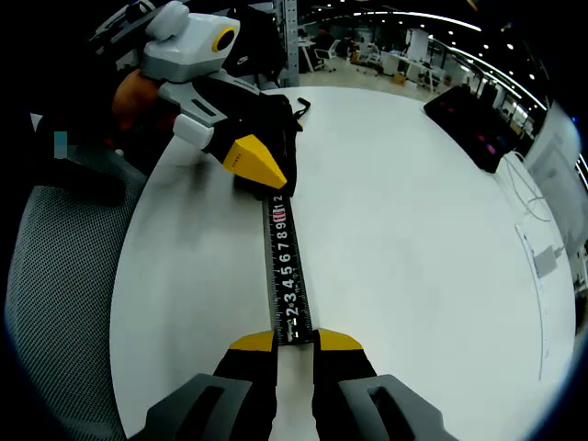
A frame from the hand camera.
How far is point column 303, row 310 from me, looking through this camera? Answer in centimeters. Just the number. 11.3
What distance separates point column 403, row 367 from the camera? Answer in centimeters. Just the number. 10.4
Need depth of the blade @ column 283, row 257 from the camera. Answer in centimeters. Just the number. 13.1
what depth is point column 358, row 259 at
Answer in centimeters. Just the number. 15.0
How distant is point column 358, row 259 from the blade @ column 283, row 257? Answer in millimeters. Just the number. 62
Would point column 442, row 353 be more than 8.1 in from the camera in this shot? no
